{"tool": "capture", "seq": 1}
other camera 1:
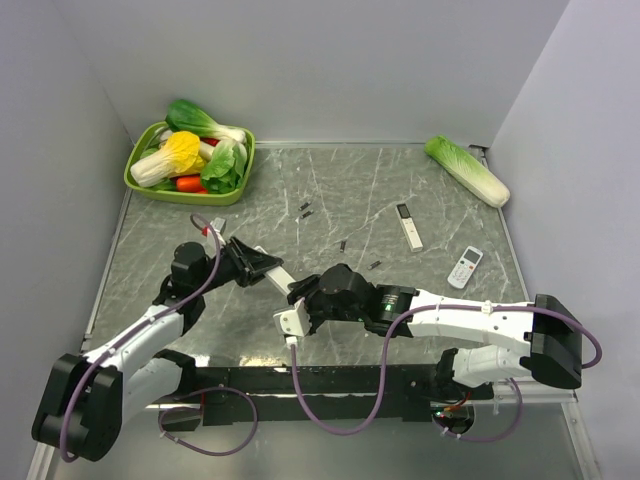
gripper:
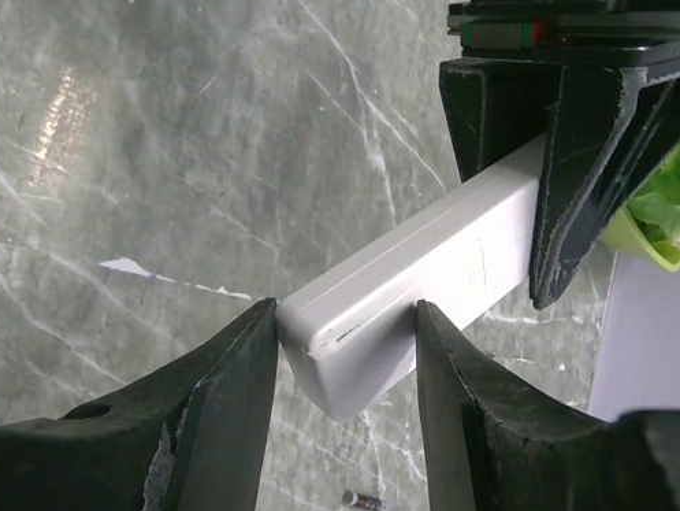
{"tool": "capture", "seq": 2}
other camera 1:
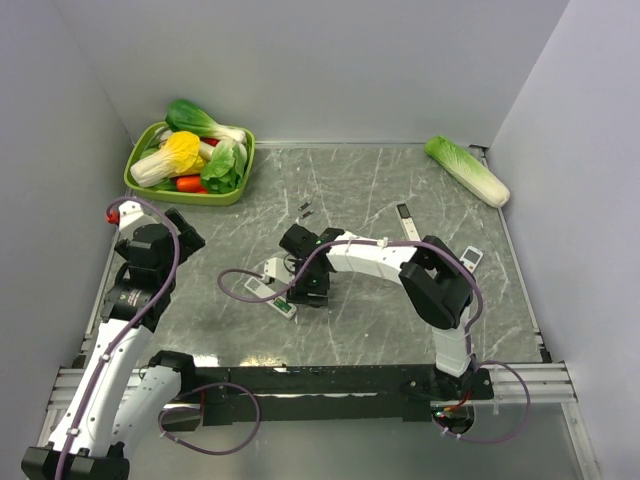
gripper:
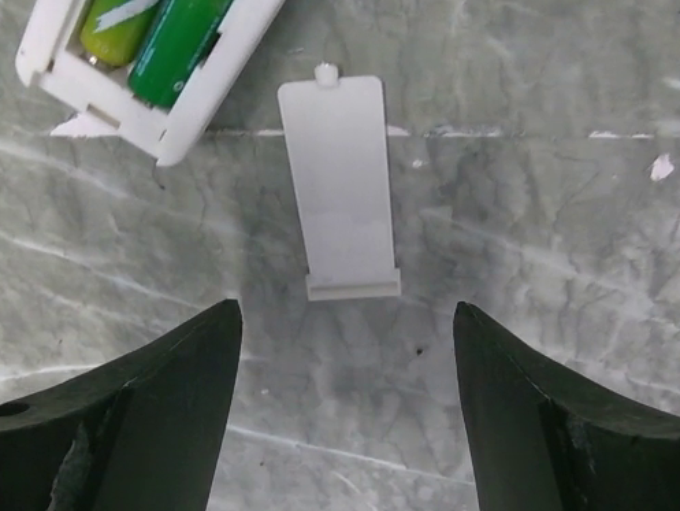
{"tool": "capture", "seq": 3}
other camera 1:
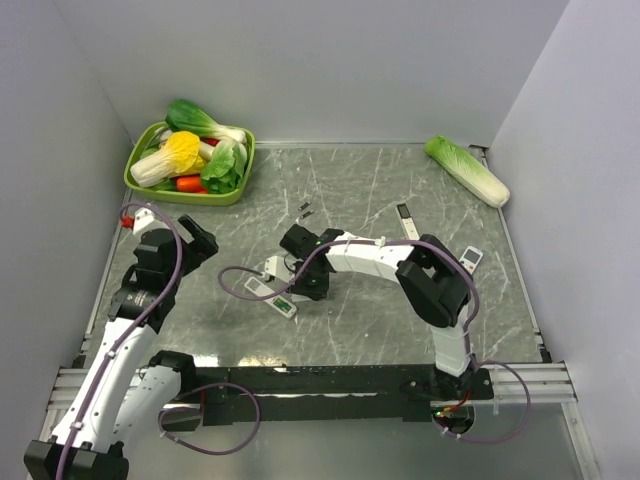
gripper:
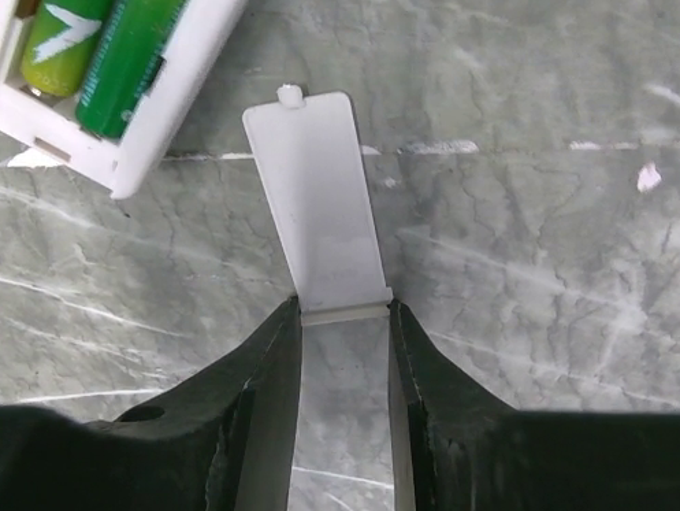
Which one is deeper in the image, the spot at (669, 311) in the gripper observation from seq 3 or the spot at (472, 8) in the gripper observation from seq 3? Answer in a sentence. The spot at (669, 311) in the gripper observation from seq 3 is the farther one.
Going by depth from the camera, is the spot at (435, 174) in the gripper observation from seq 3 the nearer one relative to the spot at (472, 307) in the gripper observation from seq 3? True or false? True
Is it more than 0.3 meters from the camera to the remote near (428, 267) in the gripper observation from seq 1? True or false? False
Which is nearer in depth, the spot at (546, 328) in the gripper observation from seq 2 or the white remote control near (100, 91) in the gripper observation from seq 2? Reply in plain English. The white remote control near (100, 91) in the gripper observation from seq 2, I think.
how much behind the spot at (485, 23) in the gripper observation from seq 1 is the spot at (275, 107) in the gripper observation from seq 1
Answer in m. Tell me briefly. Approximately 0.154 meters.
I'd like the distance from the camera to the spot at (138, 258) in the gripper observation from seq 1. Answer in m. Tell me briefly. Maybe 0.271 meters.
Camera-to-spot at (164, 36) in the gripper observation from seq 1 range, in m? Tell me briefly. Roughly 0.269 meters.
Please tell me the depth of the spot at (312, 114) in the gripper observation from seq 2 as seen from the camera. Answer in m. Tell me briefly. Estimated at 0.127 meters.
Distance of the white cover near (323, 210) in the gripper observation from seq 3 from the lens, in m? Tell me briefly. 0.131 meters, roughly.
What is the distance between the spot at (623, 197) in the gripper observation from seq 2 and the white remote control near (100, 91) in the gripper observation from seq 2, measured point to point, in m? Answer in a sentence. It's about 0.125 meters.
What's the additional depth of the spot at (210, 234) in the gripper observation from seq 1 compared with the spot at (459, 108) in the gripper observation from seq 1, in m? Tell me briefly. Around 0.115 meters deeper.
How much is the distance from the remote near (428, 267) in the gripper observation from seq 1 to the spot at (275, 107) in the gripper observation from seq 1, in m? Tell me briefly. Roughly 0.202 meters.
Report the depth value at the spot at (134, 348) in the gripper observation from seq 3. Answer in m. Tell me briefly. Close to 0.162 meters.
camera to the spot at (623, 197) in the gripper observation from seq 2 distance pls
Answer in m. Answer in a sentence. It's roughly 0.135 meters from the lens.
